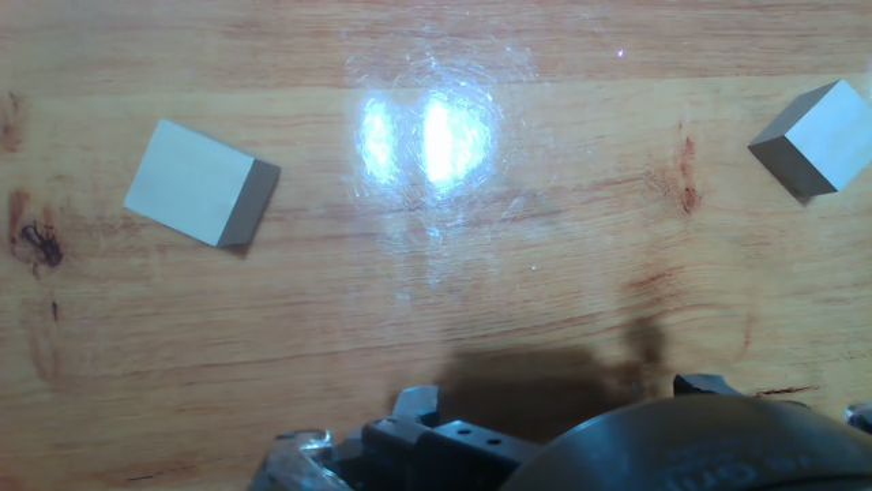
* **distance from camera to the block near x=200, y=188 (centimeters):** 36.6
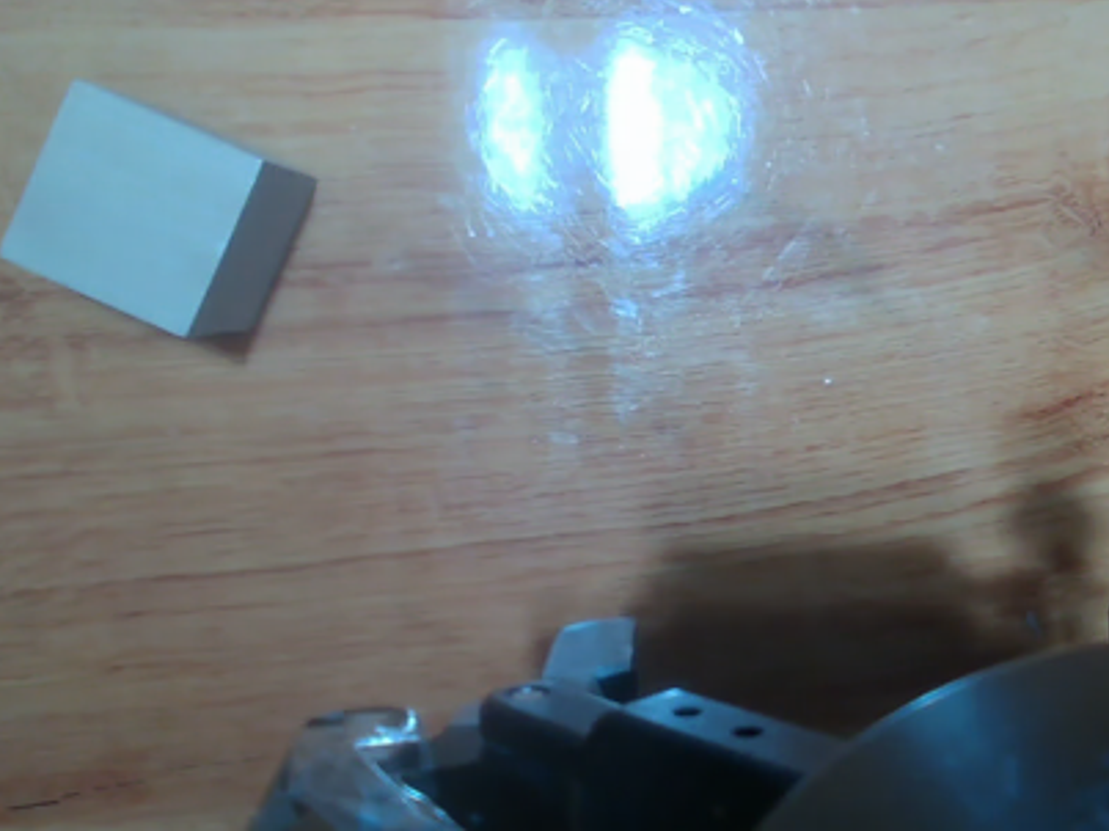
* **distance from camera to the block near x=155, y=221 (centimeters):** 36.5
